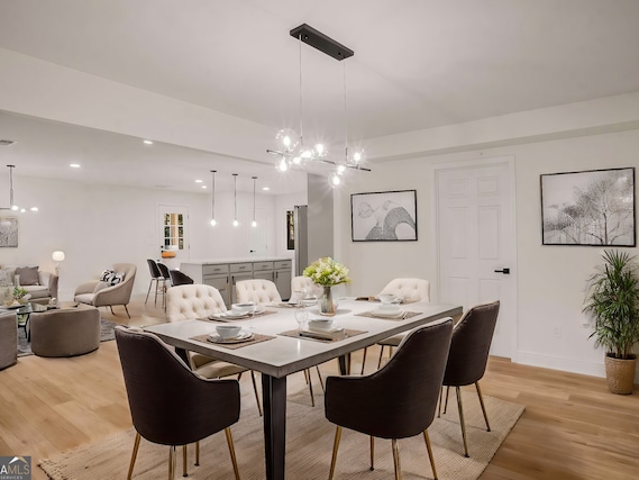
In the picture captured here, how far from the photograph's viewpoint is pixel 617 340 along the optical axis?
356 cm

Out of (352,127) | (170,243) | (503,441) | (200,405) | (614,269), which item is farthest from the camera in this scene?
(170,243)

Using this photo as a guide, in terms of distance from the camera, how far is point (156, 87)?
335cm

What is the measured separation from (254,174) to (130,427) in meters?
5.27

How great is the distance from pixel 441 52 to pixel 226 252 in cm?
850

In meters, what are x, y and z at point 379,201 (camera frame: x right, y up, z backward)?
(0.76, 0.49, -5.42)

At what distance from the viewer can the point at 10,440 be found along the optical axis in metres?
2.72

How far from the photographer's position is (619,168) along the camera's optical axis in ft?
12.7

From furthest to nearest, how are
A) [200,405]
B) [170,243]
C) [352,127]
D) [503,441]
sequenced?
[170,243], [352,127], [503,441], [200,405]

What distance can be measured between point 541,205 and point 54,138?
17.5 feet

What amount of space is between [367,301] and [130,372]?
208cm

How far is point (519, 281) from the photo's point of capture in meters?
4.44

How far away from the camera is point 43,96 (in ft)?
9.41

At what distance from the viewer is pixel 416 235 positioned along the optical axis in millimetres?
5119

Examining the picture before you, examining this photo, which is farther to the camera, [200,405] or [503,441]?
[503,441]

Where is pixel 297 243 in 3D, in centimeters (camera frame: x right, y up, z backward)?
(-43, -6, -809)

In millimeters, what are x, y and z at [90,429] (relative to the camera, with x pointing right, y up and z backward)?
(-1547, -1282, -2861)

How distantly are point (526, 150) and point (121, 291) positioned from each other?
616 centimetres

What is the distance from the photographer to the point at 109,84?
3.21 m

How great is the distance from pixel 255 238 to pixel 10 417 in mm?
7814

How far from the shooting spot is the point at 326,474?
7.56 feet

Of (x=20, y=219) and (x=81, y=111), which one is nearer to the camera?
(x=81, y=111)
